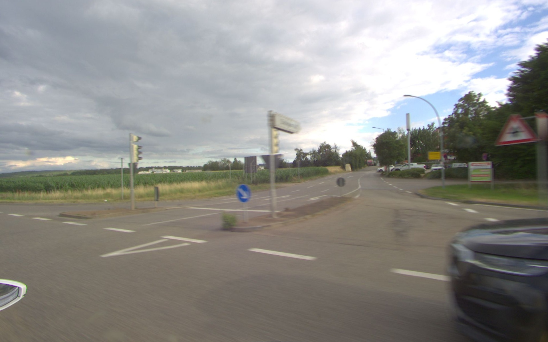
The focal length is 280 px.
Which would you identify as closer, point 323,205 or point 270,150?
point 270,150

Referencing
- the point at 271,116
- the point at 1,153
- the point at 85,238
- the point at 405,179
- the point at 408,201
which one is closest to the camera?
the point at 85,238

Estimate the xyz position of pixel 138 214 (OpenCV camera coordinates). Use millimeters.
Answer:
(-6299, 1720, 12960)

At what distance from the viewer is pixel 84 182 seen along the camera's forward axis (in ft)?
116

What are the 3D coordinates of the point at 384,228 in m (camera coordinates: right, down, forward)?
(3.44, 1.56, 8.73)

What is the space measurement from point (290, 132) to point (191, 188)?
57.6ft

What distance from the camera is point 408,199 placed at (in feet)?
59.6

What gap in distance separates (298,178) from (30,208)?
3346 cm

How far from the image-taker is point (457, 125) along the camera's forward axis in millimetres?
35622

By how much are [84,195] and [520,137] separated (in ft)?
84.3

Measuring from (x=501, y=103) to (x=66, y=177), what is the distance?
179ft

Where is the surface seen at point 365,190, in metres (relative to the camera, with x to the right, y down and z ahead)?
(8.64, 1.31, 26.66)

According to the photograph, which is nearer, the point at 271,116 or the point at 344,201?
the point at 271,116

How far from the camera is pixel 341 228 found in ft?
28.8

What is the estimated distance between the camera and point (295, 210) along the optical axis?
1237 centimetres

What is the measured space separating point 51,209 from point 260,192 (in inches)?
676

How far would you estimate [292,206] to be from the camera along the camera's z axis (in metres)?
15.0

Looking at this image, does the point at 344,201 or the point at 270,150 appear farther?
the point at 344,201

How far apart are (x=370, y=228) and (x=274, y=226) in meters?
3.01

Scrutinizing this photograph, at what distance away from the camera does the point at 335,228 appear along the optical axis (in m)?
8.81

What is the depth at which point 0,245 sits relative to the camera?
6845 mm

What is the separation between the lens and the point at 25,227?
9.40m

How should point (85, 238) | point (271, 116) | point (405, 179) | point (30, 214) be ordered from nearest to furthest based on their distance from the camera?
point (85, 238) < point (271, 116) < point (30, 214) < point (405, 179)
